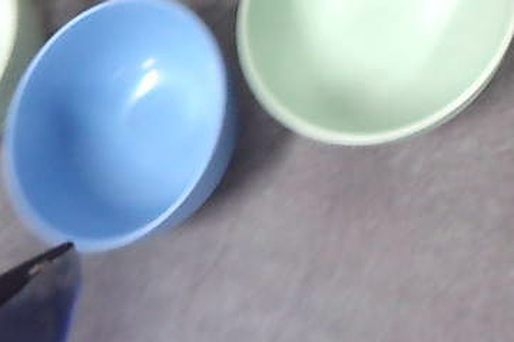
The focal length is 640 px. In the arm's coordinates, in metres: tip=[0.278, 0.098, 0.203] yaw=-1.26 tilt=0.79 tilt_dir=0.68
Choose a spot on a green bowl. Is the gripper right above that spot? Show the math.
Green bowl: at (380, 7)
Where the gripper would land: (445, 325)
Error right in the picture ≈ -0.022 m
Error up in the picture ≈ 0.168 m
Picture right, in the arm's axes = (cos(yaw), sin(yaw)) = (cos(-1.26), sin(-1.26)) = (0.306, -0.952)
Picture up, in the arm's axes = (-sin(yaw), cos(yaw)) = (0.952, 0.306)
Move = error right * picture right + error up * picture up = -0.022 * (0.306, -0.952) + 0.168 * (0.952, 0.306) = (0.153, 0.072) m
New position = tip + move = (0.278, 0.098) + (0.153, 0.072) = (0.431, 0.170) m
Length of the move = sqrt(0.153^2 + 0.072^2) = 0.169 m
Lined up (within 0.02 m)? 0.169 >= 0.02, so no
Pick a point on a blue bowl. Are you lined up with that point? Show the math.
Blue bowl: at (119, 133)
Where the gripper would land: (445, 325)
Error right in the picture ≈ -0.197 m
Error up in the picture ≈ 0.120 m
Picture right, in the arm's axes = (cos(yaw), sin(yaw)) = (cos(-1.26), sin(-1.26)) = (0.306, -0.952)
Picture up, in the arm's axes = (-sin(yaw), cos(yaw)) = (0.952, 0.306)
Move = error right * picture right + error up * picture up = -0.197 * (0.306, -0.952) + 0.120 * (0.952, 0.306) = (0.054, 0.224) m
New position = tip + move = (0.278, 0.098) + (0.054, 0.224) = (0.332, 0.322) m
Length of the move = sqrt(0.054^2 + 0.224^2) = 0.230 m
Lined up (within 0.02 m)? 0.230 >= 0.02, so no
